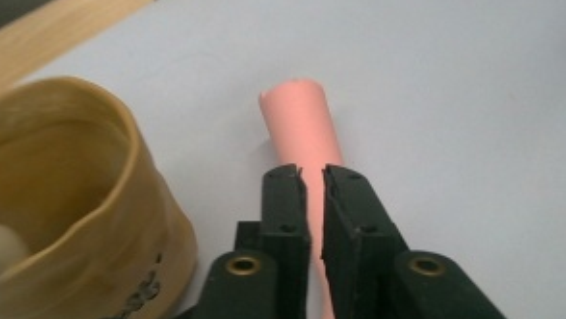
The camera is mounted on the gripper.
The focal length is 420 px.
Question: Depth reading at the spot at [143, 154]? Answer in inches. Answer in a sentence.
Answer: It's roughly 4.7 inches from the lens.

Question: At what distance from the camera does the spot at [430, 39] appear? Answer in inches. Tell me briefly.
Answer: Estimated at 9.9 inches.

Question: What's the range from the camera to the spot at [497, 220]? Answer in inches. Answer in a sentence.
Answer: The spot at [497, 220] sits about 7.2 inches away.

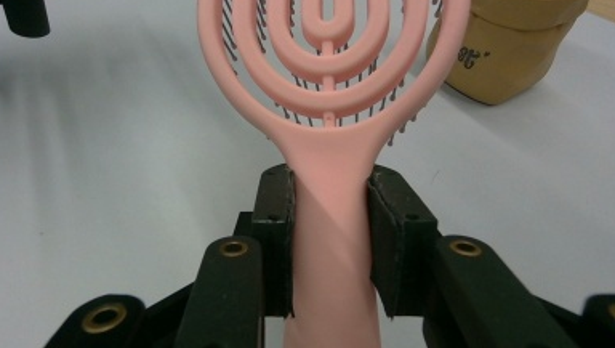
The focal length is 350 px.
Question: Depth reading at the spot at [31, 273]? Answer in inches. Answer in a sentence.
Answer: It's roughly 7.3 inches from the lens.

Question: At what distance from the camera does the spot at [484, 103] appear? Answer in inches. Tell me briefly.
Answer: Estimated at 10.0 inches.

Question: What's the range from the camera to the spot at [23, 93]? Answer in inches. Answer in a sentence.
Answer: The spot at [23, 93] sits about 11.3 inches away.

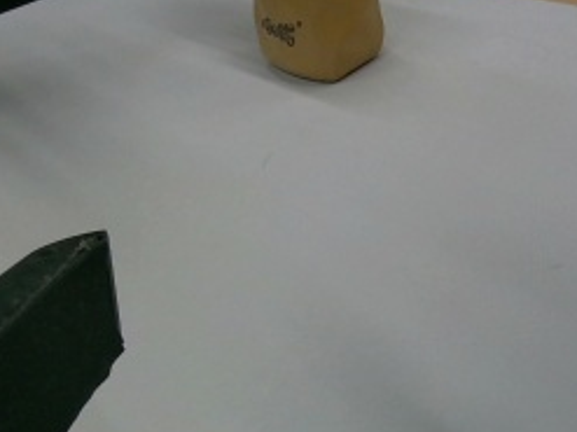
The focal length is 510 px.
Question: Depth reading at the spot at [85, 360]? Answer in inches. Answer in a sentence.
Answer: It's roughly 3.2 inches from the lens.

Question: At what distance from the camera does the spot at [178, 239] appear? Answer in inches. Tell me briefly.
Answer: Estimated at 9.3 inches.

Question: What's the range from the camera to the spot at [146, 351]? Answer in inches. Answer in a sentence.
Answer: The spot at [146, 351] sits about 7.6 inches away.

